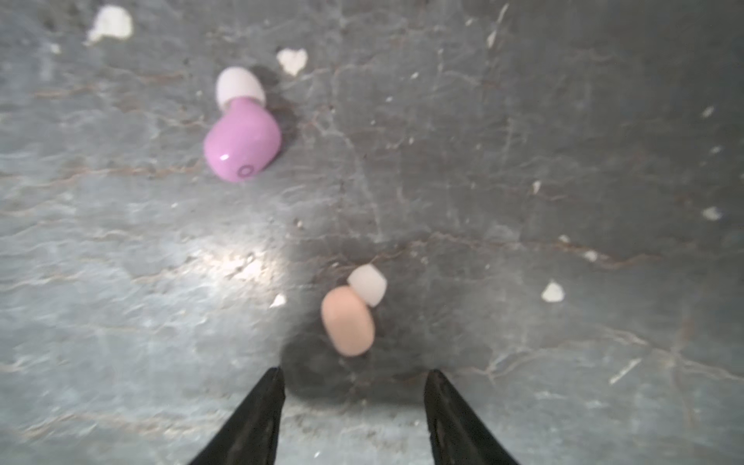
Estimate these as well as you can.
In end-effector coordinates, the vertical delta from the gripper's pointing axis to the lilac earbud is 3.1 inches up.
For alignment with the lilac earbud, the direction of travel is left.
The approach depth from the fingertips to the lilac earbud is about 0.3 inches.
